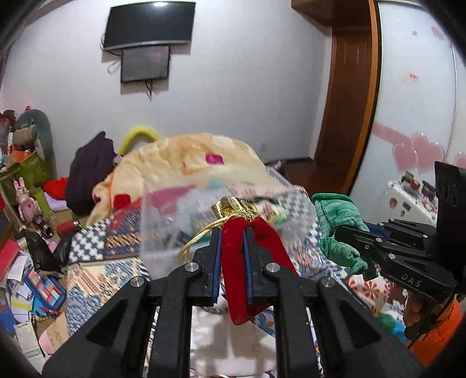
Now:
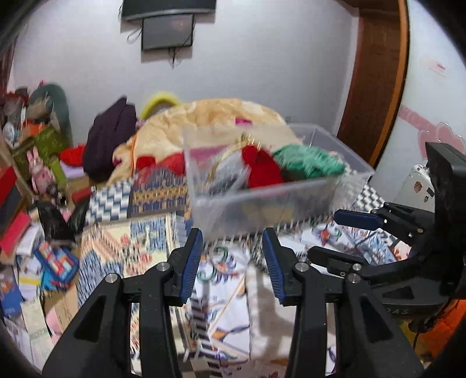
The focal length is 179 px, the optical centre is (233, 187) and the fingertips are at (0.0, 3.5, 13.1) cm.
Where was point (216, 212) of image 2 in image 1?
[167, 261]
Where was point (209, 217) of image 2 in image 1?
[160, 265]
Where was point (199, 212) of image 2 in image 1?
[150, 262]
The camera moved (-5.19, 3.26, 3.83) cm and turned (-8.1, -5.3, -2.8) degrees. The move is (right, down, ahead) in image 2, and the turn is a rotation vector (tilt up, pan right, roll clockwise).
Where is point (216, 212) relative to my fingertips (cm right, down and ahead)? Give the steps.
Same point in image 1: (167, 261)
Lens distortion: too large to triangulate
Depth by eye ≈ 15.9 cm
Right of the camera = (x − centre x) × depth ÷ focal length = (216 − 233) × 15.9 ÷ 179 = -1.5 cm
Down from the camera = (y − centre y) × depth ÷ focal length = (212 − 187) × 15.9 ÷ 179 = 2.2 cm
Offset = (right, down, depth) − fingertips = (-1.5, 2.2, 15.9) − (0.0, 3.5, 13.1) = (-1.5, -1.3, 2.8) cm
Between the fingers? no
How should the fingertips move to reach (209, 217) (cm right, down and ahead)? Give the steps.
Same point in image 1: (160, 265)
Lens distortion: too large to triangulate
Depth by eye ≈ 16.0 cm
Right of the camera = (x − centre x) × depth ÷ focal length = (209 − 233) × 16.0 ÷ 179 = -2.1 cm
Down from the camera = (y − centre y) × depth ÷ focal length = (217 − 187) × 16.0 ÷ 179 = 2.7 cm
Offset = (right, down, depth) − fingertips = (-2.1, 2.7, 16.0) − (0.0, 3.5, 13.1) = (-2.1, -0.8, 2.9) cm
Between the fingers? no
